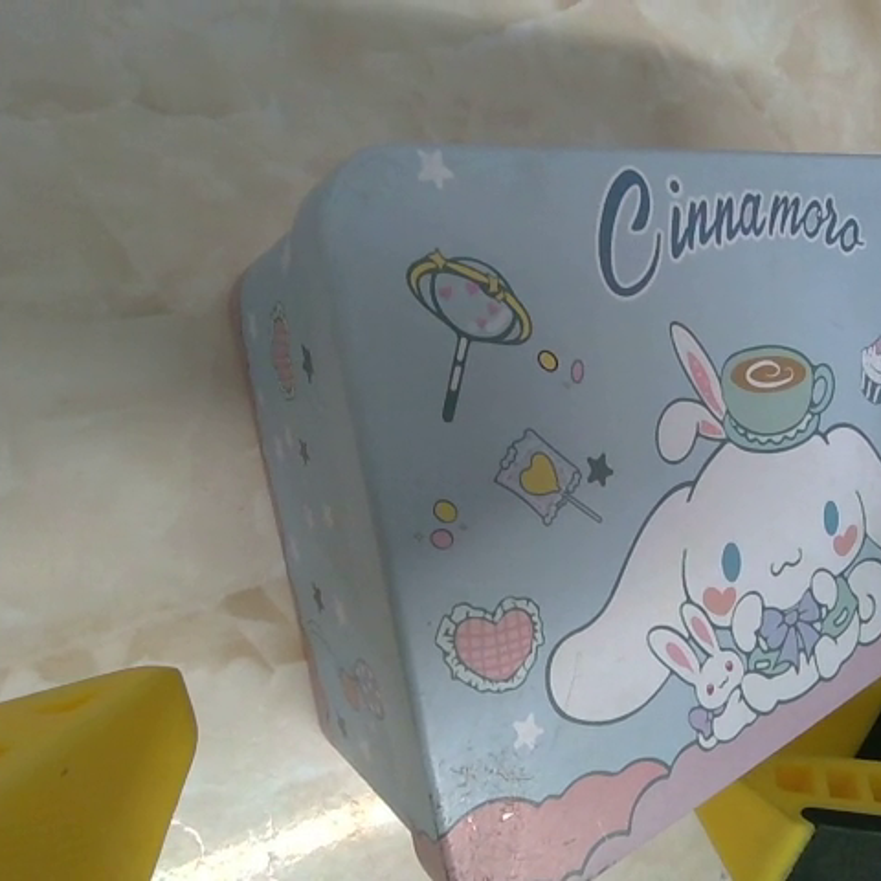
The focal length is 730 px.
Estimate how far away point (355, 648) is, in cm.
13.2
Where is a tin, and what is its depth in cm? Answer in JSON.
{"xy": [634, 496], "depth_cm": 13.3}
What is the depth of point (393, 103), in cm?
18.6
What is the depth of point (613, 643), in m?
0.13
